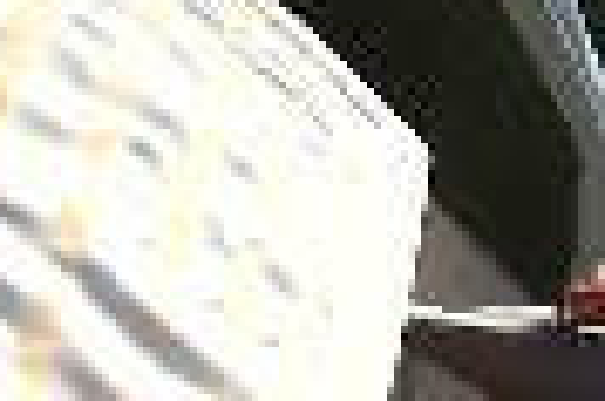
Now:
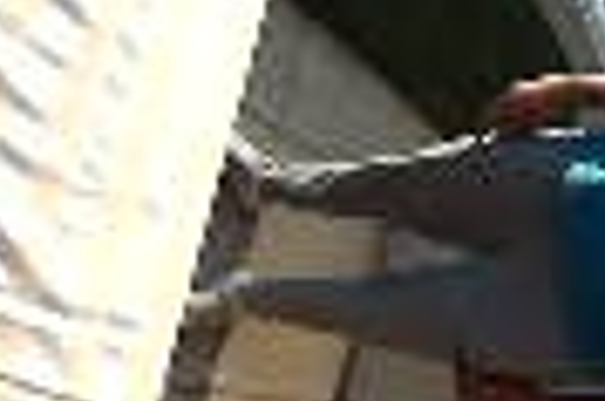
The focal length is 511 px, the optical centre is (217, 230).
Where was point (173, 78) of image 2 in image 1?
[358, 329]
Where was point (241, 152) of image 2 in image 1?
hidden
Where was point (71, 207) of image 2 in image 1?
out of view
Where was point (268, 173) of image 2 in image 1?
hidden
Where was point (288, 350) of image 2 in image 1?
out of view
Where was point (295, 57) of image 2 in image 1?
hidden
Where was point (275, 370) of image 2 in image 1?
out of view
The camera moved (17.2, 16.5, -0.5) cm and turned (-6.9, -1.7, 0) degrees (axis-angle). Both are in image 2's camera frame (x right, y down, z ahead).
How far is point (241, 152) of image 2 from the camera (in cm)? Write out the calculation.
In image 1: hidden, so can't triangulate
Depth: about 141.0 cm
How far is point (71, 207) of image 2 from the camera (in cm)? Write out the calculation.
In image 1: out of view, so can't triangulate
Depth: about 38.7 cm
